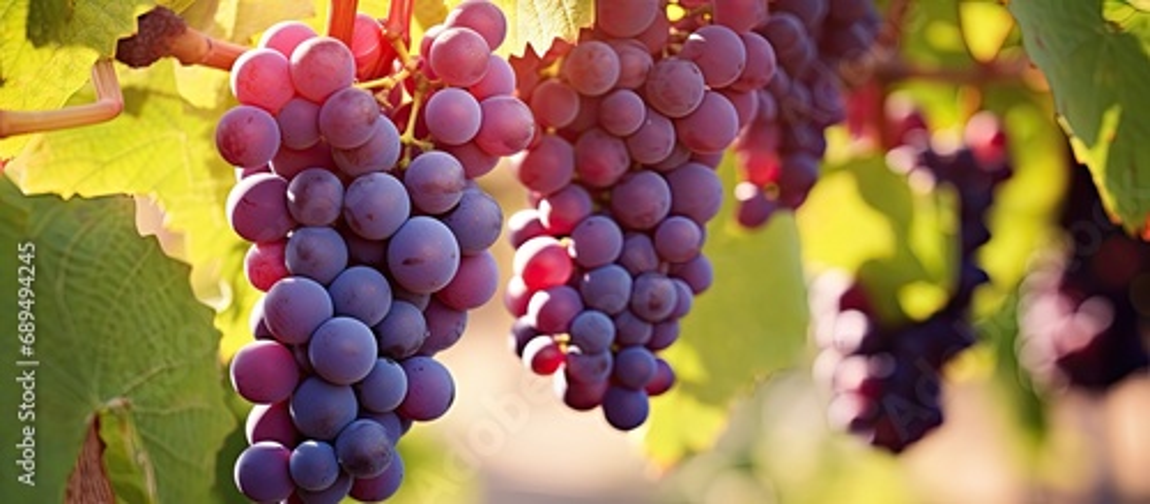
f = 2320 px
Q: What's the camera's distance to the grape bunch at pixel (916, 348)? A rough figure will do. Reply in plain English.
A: The depth of the grape bunch at pixel (916, 348) is 925 millimetres.
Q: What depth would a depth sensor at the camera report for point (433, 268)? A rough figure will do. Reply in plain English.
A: The camera sees point (433, 268) at a depth of 593 millimetres.
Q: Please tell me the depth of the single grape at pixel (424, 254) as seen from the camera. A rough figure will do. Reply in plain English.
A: From the lens, the single grape at pixel (424, 254) is about 592 millimetres away.
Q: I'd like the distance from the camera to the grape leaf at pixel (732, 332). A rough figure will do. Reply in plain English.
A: From the look of it, the grape leaf at pixel (732, 332) is 837 millimetres from the camera.
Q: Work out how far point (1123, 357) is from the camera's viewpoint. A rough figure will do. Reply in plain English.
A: The estimated depth of point (1123, 357) from the camera is 1021 millimetres.
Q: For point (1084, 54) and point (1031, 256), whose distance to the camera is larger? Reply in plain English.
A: Of point (1084, 54) and point (1031, 256), the one farther from the camera is point (1031, 256).
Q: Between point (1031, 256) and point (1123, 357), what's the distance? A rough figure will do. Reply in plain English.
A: Measured in 3D, the distance from point (1031, 256) to point (1123, 357) is 60 millimetres.
